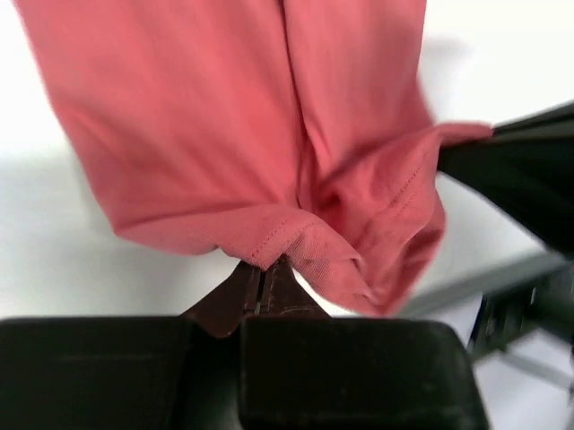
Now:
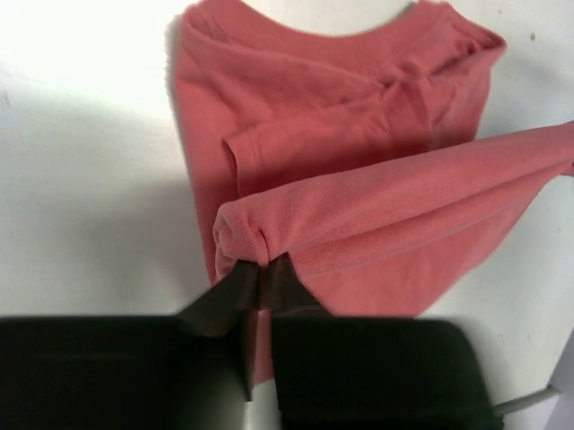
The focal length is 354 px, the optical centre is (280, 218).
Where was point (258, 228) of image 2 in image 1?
moved
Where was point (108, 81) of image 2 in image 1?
out of view
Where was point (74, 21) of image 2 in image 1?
out of view
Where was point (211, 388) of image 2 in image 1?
on the gripper
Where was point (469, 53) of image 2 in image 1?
out of view
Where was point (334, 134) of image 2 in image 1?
out of view
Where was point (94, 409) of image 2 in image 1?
on the gripper
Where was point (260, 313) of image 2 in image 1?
on the gripper
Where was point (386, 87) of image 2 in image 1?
out of view
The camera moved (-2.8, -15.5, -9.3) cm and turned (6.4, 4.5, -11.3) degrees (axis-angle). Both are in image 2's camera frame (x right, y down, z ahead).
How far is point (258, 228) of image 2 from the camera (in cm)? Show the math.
Match in image 1: it moved, so can't triangulate
Depth by eye: about 12.7 cm
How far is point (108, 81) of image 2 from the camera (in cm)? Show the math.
Match in image 1: out of view, so can't triangulate
Depth by eye: about 18.3 cm
